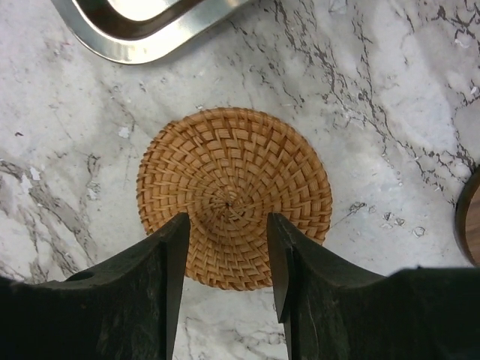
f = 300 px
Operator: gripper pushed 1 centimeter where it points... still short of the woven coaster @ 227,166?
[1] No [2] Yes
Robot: 2
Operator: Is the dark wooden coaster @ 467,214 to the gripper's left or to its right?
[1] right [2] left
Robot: 1
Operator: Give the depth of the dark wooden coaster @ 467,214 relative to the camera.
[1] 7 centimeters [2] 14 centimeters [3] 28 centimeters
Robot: 2
